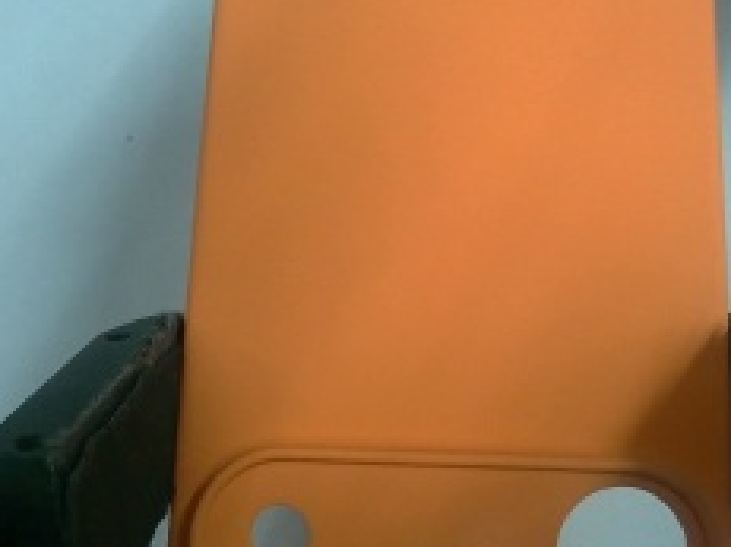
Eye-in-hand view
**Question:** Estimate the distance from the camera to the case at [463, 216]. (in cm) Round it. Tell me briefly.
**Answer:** Depth: 9 centimeters.

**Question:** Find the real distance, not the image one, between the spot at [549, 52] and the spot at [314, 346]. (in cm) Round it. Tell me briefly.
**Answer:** 5 centimeters or so.

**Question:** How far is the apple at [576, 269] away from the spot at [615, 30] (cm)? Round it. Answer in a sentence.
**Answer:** I'd need a view that shows the apple, and this one doesn't.

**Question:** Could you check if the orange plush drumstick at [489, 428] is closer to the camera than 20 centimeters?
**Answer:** I can't see the orange plush drumstick here.

